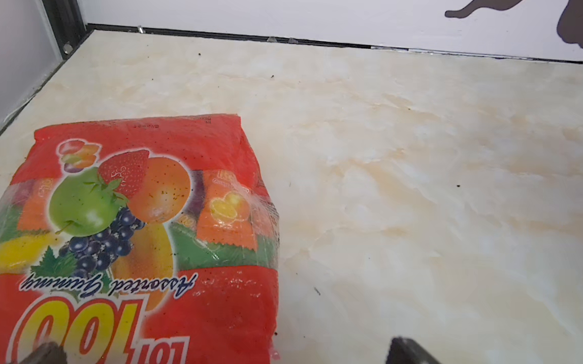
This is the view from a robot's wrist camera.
As far as I can tell, point (x=118, y=40) is 36 cm from the camera.
Looking at point (x=267, y=258) and point (x=188, y=74), what sits nearer the lens is point (x=267, y=258).
From the red gummy bag at pixel (x=147, y=249) to point (x=388, y=276) it is 14 cm.
